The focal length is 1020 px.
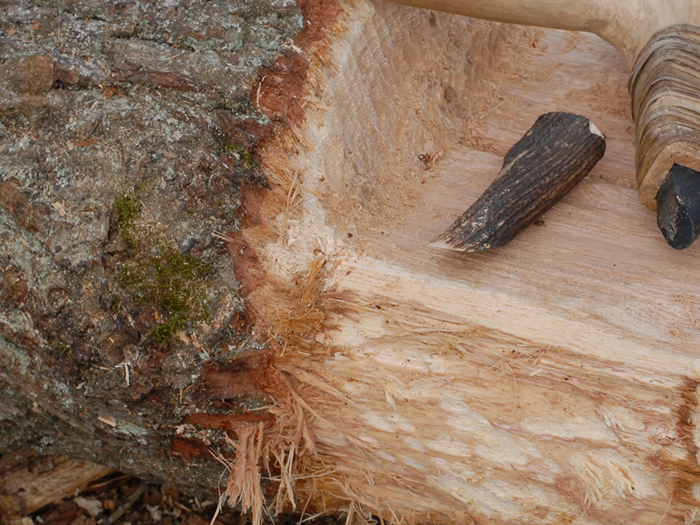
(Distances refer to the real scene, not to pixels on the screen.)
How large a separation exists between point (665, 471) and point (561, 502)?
0.83 ft

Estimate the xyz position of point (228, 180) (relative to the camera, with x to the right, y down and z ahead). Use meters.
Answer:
(-0.24, -0.17, 2.10)

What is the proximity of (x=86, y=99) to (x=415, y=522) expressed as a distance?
3.83 ft

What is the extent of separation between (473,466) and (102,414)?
0.80 meters

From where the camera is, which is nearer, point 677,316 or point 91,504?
point 677,316

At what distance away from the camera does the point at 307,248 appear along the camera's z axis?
2.12 m

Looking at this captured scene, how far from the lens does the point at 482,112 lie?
8.61ft

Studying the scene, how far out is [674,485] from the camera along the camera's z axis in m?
2.00

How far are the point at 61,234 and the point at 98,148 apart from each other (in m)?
0.19

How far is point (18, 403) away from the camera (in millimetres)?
2396

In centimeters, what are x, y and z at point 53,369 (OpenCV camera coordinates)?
(-60, 22, 220)

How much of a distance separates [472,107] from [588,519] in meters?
1.07

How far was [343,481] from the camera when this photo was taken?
2320mm

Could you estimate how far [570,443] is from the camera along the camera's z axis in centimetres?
204

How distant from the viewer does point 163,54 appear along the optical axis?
219cm

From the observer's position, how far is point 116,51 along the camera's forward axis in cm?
221

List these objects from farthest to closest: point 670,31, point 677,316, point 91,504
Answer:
point 91,504 → point 670,31 → point 677,316

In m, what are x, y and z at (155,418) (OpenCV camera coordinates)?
(-0.40, 0.32, 2.23)

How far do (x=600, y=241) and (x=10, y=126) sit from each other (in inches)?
50.1

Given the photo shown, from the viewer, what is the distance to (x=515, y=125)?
8.46ft

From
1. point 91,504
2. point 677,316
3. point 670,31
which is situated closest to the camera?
point 677,316

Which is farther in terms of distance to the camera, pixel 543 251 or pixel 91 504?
pixel 91 504

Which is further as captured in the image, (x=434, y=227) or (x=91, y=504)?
(x=91, y=504)
